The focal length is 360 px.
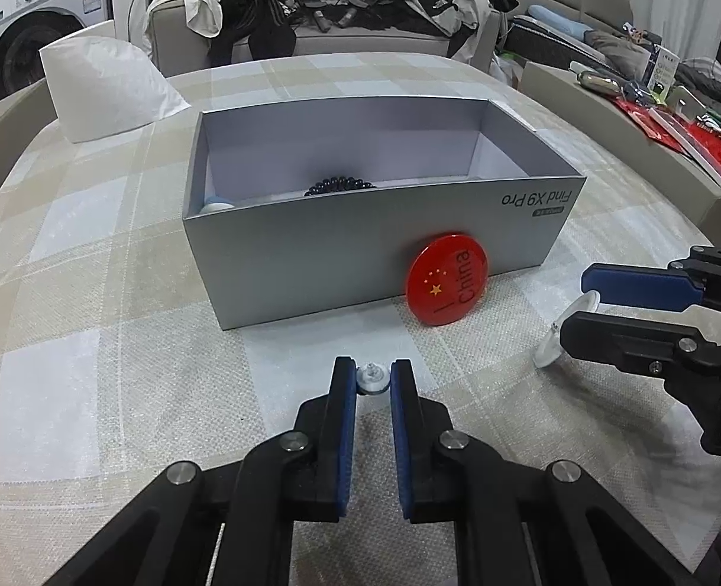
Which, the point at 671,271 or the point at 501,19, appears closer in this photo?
the point at 671,271

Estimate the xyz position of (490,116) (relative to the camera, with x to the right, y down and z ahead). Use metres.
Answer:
(0.084, -0.115, 0.208)

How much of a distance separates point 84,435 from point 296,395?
3.82 inches

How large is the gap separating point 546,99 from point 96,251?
1.828 feet

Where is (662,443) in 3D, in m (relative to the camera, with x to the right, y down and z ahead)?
(0.150, 0.077, 0.124)

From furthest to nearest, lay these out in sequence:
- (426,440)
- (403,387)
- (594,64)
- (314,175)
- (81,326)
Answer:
(594,64)
(314,175)
(81,326)
(403,387)
(426,440)

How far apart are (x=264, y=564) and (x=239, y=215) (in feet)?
0.32

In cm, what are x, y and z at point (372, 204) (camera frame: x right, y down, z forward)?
(0.4, -3.1, 12.6)

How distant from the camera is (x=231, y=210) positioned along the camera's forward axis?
0.11 m

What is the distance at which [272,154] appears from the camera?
19.5 cm

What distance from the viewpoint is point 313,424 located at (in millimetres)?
89

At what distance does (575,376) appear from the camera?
0.15 metres

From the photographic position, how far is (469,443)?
77 mm

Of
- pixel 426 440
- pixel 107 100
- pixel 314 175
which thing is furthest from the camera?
pixel 107 100

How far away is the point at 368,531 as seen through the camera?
0.11 meters

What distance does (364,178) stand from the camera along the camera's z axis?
228mm

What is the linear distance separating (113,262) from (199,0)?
1.06 metres

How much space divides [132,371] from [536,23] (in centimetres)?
233.1

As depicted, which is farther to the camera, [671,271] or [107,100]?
[107,100]

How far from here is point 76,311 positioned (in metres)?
0.15

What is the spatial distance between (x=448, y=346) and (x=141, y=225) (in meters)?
0.19

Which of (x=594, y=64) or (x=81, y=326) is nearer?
(x=81, y=326)

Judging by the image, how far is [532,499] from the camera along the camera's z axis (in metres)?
0.06
